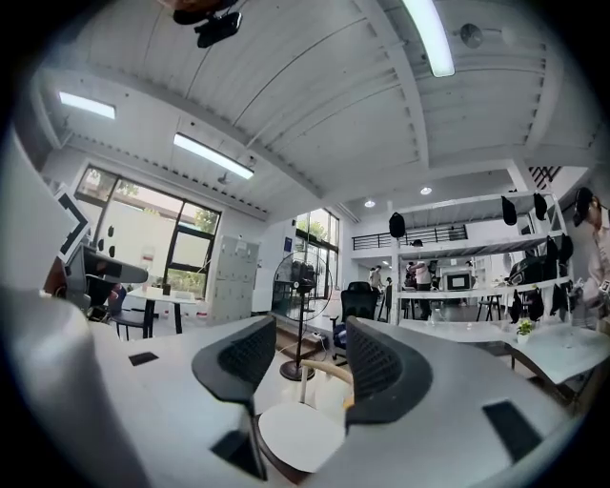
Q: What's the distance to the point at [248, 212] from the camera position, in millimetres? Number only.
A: 3989
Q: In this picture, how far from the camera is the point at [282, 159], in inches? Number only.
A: 91.5
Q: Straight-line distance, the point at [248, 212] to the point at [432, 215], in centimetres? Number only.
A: 416.9
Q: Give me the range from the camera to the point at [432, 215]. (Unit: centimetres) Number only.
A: 143.1
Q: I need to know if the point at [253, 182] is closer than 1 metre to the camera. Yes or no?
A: no
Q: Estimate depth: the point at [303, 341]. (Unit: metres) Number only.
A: 2.190
